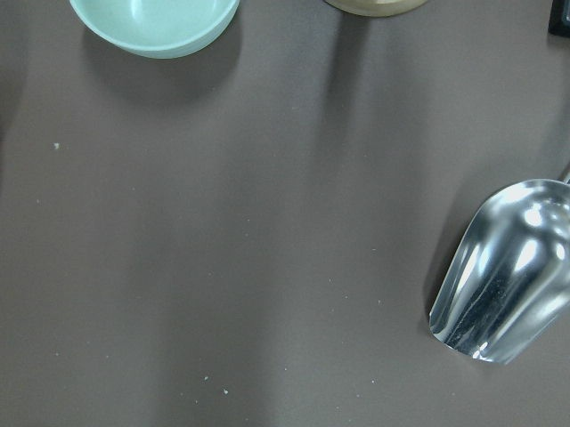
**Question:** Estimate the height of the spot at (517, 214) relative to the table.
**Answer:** 3.1 centimeters

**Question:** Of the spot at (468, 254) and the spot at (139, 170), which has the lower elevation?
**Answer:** the spot at (139, 170)

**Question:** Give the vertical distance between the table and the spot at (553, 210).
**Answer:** 3.5 centimeters

